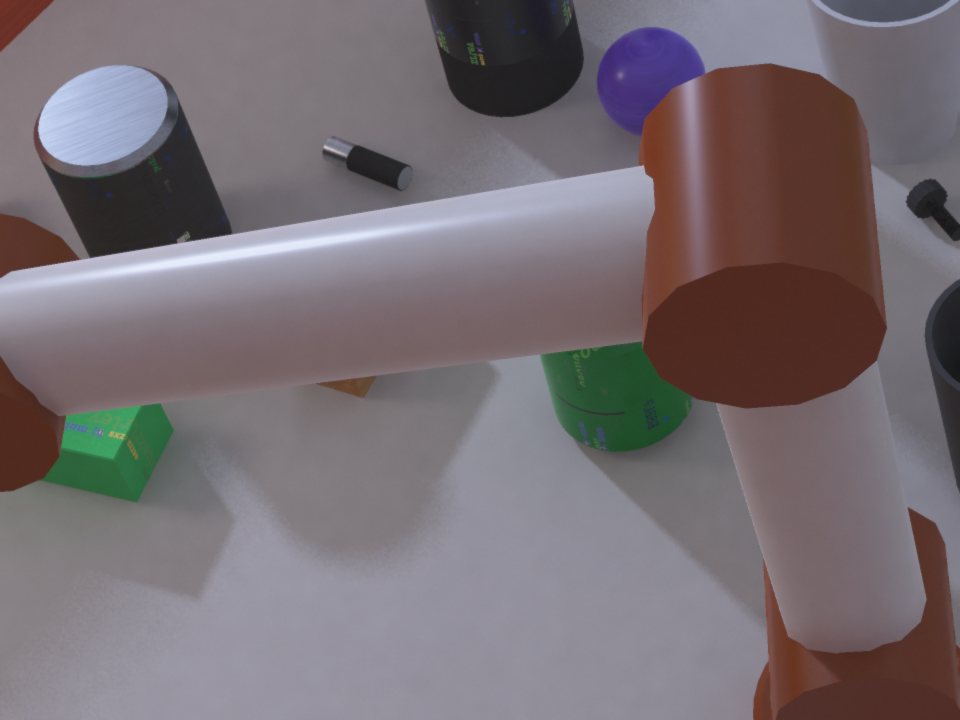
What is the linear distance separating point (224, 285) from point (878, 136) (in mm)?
477

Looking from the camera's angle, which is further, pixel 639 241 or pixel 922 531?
pixel 922 531

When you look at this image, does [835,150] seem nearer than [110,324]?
Yes

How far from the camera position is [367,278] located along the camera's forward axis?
2.467 feet

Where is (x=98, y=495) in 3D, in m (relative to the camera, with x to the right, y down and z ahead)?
(-0.188, 0.067, 1.138)

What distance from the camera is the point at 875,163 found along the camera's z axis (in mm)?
1174

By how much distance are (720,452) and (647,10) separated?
0.297 m

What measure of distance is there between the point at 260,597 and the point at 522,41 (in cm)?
32.3

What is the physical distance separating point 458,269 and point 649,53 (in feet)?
1.517

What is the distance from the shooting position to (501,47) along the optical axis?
1196 millimetres

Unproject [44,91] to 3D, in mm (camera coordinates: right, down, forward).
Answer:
(-248, -153, 1316)

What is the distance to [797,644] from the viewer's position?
0.883 metres

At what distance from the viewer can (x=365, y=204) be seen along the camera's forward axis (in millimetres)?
1220

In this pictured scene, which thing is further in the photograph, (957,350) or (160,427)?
(160,427)

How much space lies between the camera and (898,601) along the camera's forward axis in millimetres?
853

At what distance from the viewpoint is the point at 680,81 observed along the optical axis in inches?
46.11

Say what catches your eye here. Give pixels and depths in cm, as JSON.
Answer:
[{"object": "battery", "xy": [367, 163], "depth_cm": 122.0}, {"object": "can", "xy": [127, 162], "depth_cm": 111.9}]

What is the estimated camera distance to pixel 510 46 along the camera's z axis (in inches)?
47.10
